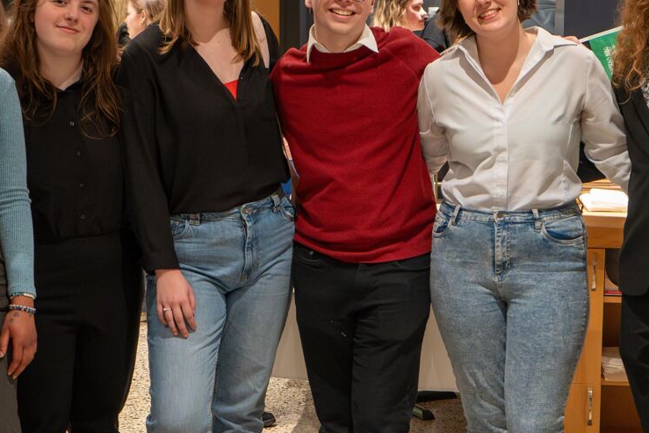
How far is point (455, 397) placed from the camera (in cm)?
491

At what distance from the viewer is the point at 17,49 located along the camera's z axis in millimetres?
2693

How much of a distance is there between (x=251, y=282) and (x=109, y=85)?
612 mm

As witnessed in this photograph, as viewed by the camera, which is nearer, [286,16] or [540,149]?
[540,149]

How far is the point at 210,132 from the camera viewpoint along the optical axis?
2743mm

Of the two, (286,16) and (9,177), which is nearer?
(9,177)

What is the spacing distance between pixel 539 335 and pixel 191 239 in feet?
2.93

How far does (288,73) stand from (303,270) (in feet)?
1.66

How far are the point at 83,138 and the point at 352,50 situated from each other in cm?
69

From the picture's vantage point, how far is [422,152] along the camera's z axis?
2838mm

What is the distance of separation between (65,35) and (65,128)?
0.22 meters

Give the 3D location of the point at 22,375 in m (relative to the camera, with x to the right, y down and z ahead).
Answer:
(-0.73, 0.39, 2.68)

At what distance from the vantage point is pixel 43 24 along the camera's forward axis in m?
2.67

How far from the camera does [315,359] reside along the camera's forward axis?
2888 mm

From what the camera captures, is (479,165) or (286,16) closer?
(479,165)

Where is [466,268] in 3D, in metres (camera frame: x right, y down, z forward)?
(0.35, 0.13, 2.67)

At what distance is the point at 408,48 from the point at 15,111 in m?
0.99

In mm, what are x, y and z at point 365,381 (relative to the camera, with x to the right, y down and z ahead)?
(106, 423, 2808)

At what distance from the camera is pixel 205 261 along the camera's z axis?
2.78m

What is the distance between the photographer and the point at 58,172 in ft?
8.74

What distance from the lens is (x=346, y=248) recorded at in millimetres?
2752
